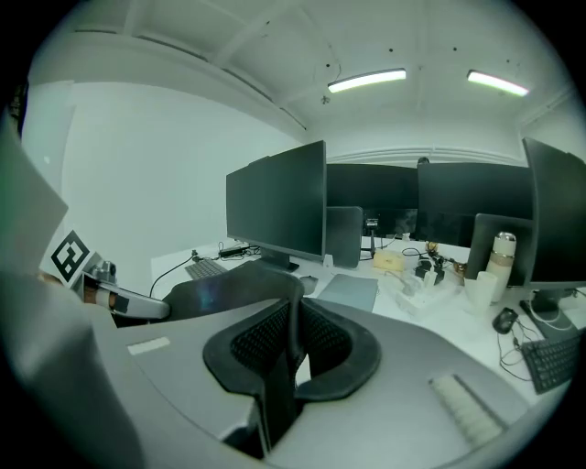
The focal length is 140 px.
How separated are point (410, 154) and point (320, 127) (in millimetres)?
2358

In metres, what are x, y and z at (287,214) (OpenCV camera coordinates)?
(-0.019, -0.053, 0.412)

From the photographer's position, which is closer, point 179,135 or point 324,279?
point 324,279

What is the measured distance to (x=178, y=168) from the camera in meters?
1.181

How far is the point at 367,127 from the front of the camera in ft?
8.121

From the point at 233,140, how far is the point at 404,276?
2390 millimetres

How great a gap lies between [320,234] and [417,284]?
31.3 centimetres

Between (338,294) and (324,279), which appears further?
(324,279)

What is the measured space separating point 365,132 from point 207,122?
3.122 metres

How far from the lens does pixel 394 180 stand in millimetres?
597

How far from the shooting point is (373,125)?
7.833ft

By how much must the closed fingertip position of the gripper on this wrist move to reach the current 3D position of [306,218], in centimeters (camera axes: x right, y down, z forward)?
(4.0, -9.1, 26.8)

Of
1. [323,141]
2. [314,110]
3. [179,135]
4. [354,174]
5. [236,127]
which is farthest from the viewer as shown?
[314,110]

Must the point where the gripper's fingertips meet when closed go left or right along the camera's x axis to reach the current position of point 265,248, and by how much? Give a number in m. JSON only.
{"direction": "left", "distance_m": 0.125}

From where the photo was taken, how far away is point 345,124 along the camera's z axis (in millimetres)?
2770

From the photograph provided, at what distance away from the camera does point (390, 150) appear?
2.242 meters

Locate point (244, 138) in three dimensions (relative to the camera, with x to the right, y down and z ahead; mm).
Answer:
(-796, -1488, 1871)

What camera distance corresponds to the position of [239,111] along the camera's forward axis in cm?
174.7

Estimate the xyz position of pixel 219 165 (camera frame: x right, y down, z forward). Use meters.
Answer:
(-0.992, -0.890, 1.591)

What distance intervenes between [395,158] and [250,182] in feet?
10.375

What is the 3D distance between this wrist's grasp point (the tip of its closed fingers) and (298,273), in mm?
440

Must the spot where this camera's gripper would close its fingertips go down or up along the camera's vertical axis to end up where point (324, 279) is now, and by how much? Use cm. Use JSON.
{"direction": "down", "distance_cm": 11.7}

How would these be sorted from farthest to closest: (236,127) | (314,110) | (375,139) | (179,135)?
(314,110) → (375,139) → (236,127) → (179,135)

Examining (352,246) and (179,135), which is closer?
(352,246)

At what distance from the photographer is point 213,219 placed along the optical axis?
1.580 metres

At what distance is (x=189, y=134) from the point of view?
3.969 feet

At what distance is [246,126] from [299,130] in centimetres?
189.5
